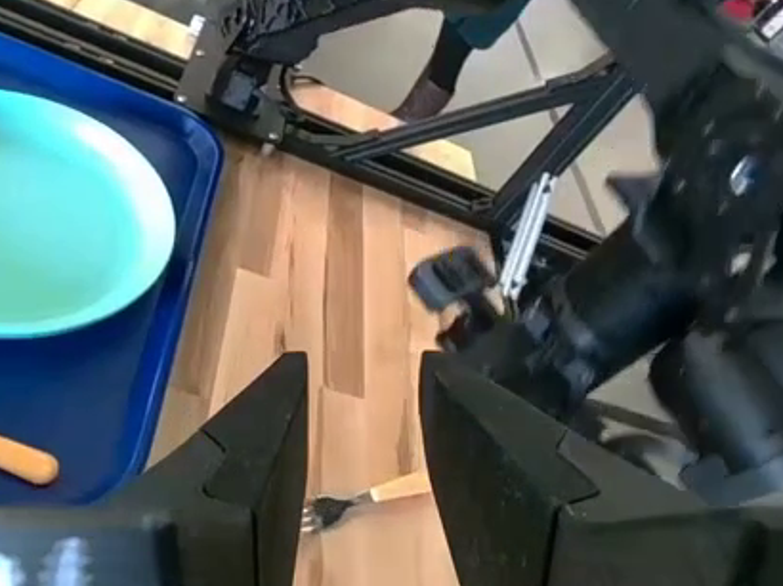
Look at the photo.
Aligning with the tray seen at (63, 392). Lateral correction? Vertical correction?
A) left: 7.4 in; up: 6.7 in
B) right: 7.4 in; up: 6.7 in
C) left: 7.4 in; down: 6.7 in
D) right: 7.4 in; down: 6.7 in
C)

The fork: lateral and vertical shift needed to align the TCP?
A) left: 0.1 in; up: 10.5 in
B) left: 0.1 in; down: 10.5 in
B)

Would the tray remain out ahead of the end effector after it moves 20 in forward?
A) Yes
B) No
B)

